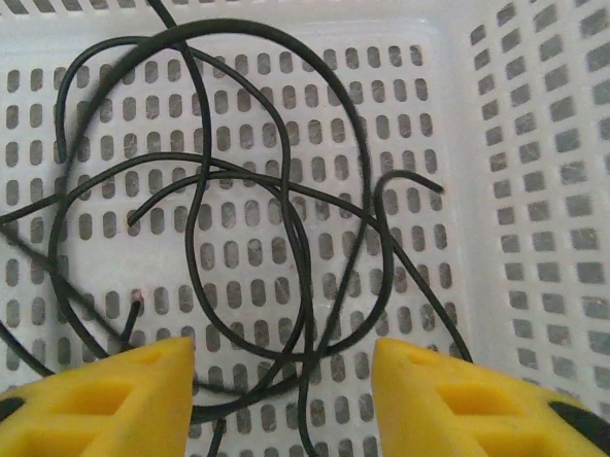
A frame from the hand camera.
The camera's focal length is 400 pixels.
Measured from the fingertips, the white basket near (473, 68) is 13 centimeters away.
